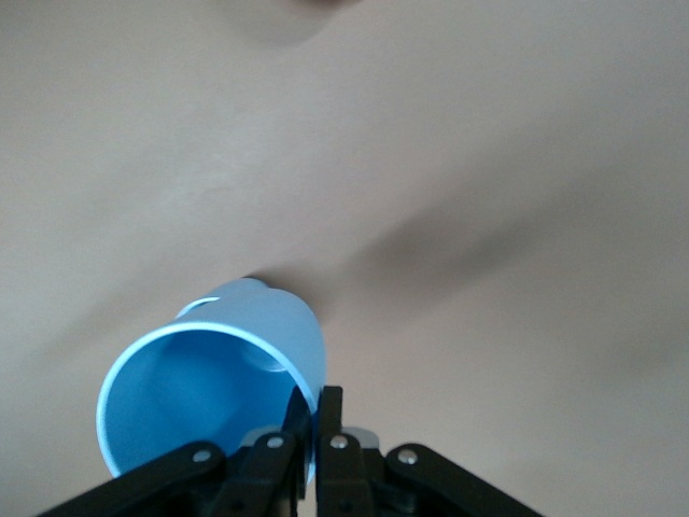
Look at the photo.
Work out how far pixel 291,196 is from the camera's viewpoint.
Pixel 291,196 sits about 42.4 cm away.
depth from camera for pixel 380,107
I'd say 40.1 cm.
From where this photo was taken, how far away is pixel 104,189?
Close to 42.9 cm.
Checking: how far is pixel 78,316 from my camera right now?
The camera is 46.4 cm from pixel 78,316.
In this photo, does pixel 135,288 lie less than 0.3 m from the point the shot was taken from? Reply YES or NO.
NO
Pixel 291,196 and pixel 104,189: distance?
Around 19.5 cm, point to point.
